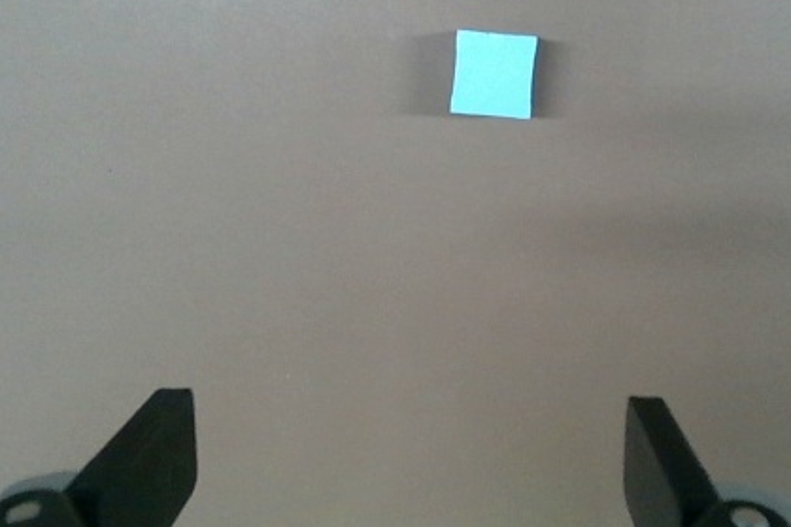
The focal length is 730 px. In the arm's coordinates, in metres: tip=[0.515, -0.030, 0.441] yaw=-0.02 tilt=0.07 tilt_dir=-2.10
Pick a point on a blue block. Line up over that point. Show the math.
Blue block: pixel (495, 63)
Where the gripper would land: (463, 156)
Error right in the picture ≈ 0.026 m
Error up in the picture ≈ 0.077 m
Picture right, in the arm's axes = (cos(yaw), sin(yaw)) = (cos(-0.02), sin(-0.02)) = (1.000, -0.020)
Picture up, in the arm's axes = (-sin(yaw), cos(yaw)) = (0.020, 1.000)
Move = error right × picture right + error up × picture up = 0.026 × (1.000, -0.020) + 0.077 × (0.020, 1.000) = (0.028, 0.076) m
New position = tip + move = (0.515, -0.030) + (0.028, 0.076) = (0.543, 0.046) m
Distance to move = √(0.028² + 0.076²) = 0.081 m
Lined up to begin with (within 0.02 m)? 0.081 ≥ 0.02, so no
